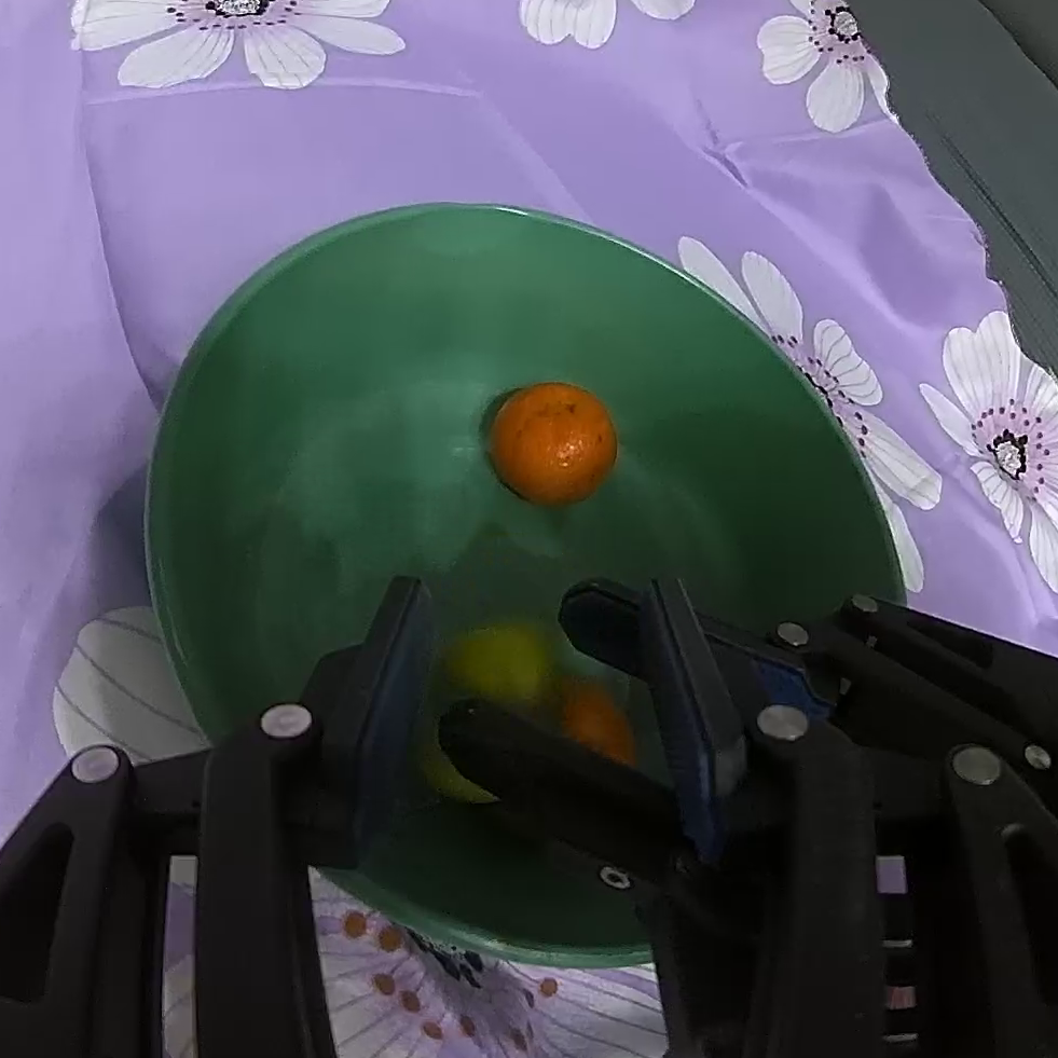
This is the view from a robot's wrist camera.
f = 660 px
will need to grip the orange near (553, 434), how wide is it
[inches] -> 1.7 in
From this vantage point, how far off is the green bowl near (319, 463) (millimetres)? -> 195 mm
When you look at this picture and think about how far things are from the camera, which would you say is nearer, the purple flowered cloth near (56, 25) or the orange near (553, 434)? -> The orange
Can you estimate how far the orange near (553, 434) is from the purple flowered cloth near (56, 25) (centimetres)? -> 39.0 cm
